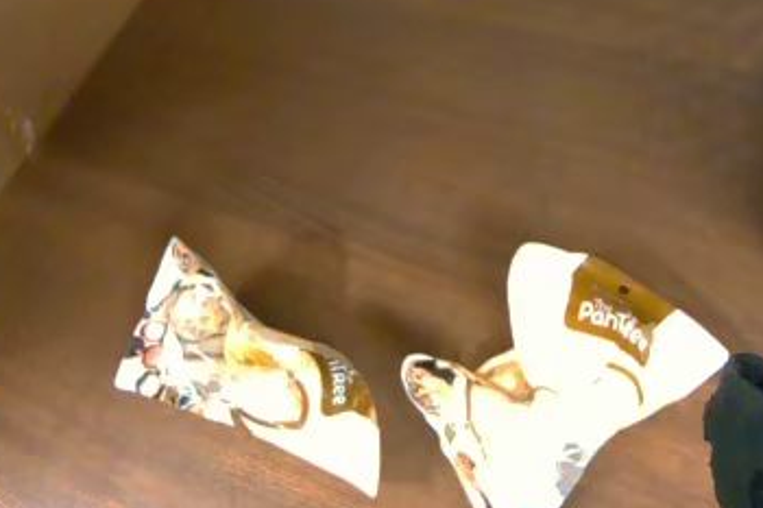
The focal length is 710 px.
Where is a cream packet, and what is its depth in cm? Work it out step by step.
Location: (245, 376)
Opposite edges: (144, 312), (373, 409)
Apparent size = sqrt((373 - 144)^2 + (409 - 312)^2) = 249 px
Real size: about 18.1 cm
Distance = focal length * real size / apparent size = 710 * 18.1 / 249 = 51.6 cm
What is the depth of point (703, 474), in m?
0.45
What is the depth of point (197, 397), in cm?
52.2
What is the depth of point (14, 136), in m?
0.67
